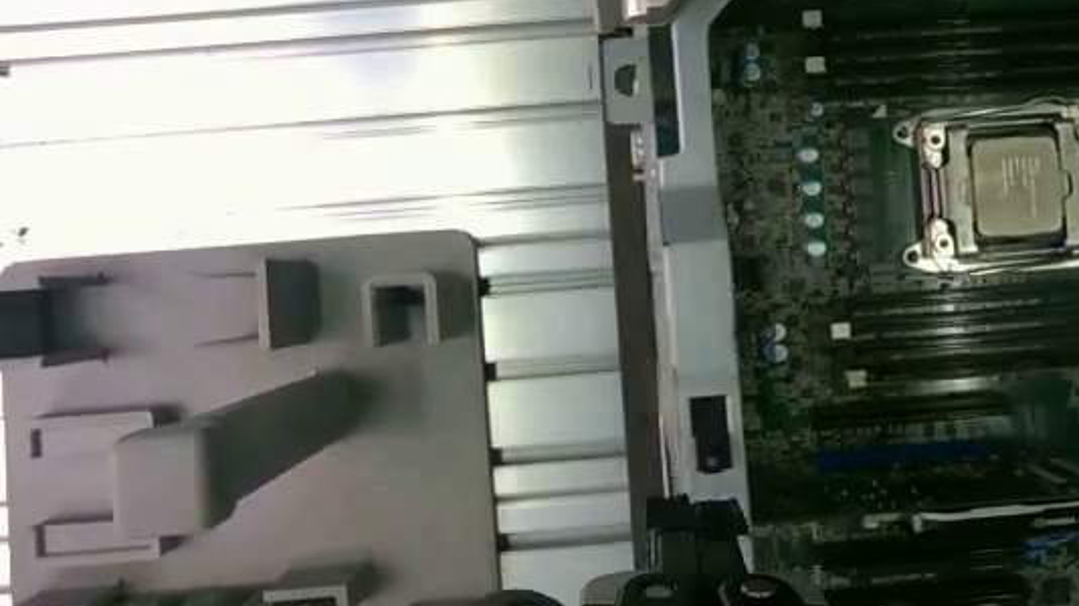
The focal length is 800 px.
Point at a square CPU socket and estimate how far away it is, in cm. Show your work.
Pixel: (1017, 176)
Opposite edges: (1015, 136), (1024, 239)
Size in the image = sqrt((1024 - 1015)^2 + (239 - 136)^2) = 103 px
Physical size: about 4.6 cm
Distance from the camera = focal length * physical size / size in the image = 800 * 4.6 / 103 = 35.7 cm
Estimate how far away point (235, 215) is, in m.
0.371
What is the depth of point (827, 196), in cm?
35.9
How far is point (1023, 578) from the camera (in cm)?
35.5
